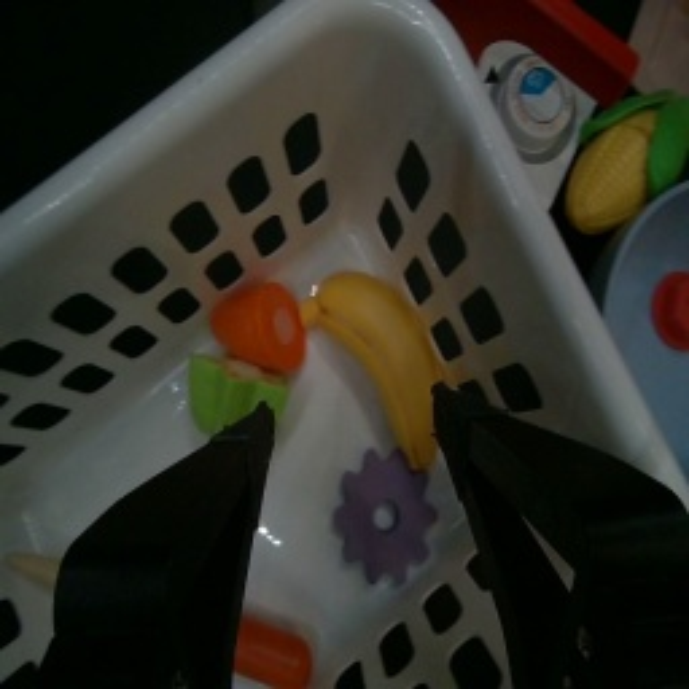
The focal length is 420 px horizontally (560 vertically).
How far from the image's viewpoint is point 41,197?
0.13 m

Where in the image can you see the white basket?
(528,310)

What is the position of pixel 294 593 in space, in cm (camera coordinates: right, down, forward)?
(-2.8, 10.1, 23.1)

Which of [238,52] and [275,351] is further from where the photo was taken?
[275,351]

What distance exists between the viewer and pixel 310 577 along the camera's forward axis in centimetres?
23.1

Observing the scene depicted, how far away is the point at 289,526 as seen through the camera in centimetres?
23.3

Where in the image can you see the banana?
(386, 359)

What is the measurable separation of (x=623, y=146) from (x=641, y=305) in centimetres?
7.0

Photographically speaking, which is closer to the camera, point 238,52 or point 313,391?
point 238,52

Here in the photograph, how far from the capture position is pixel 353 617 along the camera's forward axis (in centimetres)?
22.9

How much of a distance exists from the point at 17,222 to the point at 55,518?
15.5 cm

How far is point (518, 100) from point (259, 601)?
0.25m

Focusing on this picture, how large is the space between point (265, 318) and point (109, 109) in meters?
0.15

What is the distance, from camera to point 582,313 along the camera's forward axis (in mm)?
132

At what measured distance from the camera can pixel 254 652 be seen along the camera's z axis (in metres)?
0.21

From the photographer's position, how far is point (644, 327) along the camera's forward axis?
24.5 centimetres

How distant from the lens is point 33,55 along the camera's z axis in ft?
0.83

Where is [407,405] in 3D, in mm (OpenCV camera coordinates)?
(32, 22, 216)
